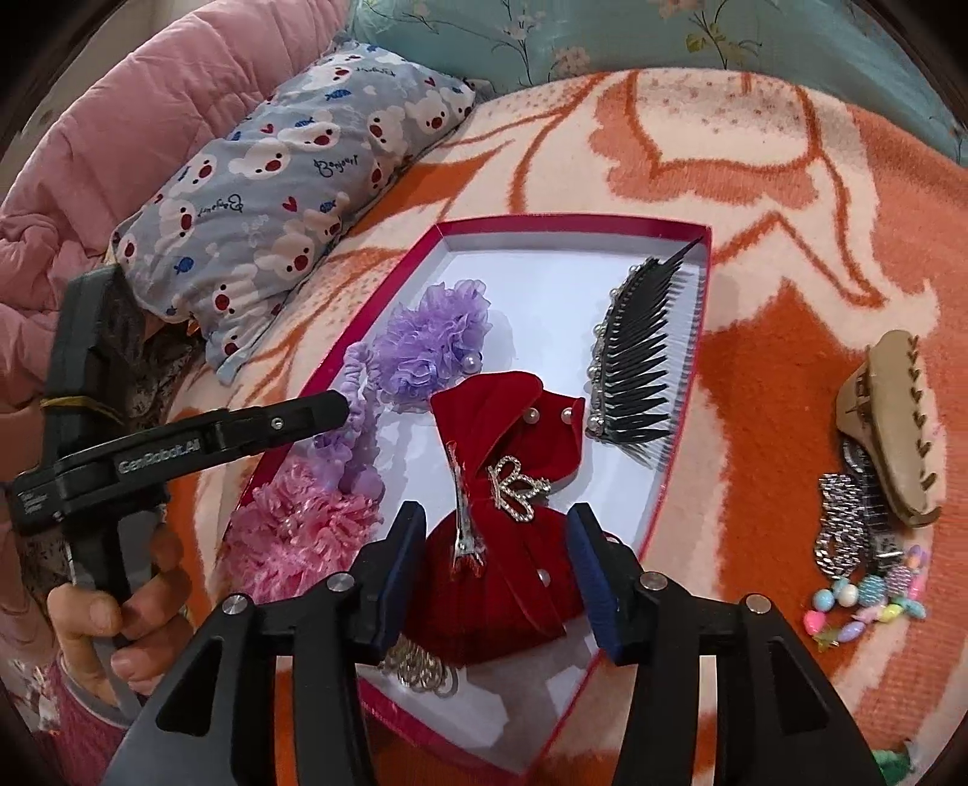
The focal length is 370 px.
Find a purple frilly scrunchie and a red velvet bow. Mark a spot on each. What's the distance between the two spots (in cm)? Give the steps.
Purple frilly scrunchie: at (431, 345), depth ≈ 19.4 cm
Red velvet bow: at (509, 607), depth ≈ 11.2 cm
Difference in the image plane ≈ 10.7 cm
Depth difference = 19.4 - 11.2 = 8.2 cm
Straight-line distance = sqrt(difference in the image plane^2 + depth difference^2) = sqrt(10.7^2 + 8.2^2) = 13.5 cm
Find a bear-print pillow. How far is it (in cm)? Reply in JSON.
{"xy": [230, 236], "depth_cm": 30.4}
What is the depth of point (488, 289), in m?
0.246
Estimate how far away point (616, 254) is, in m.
0.218
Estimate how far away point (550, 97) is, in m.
0.335
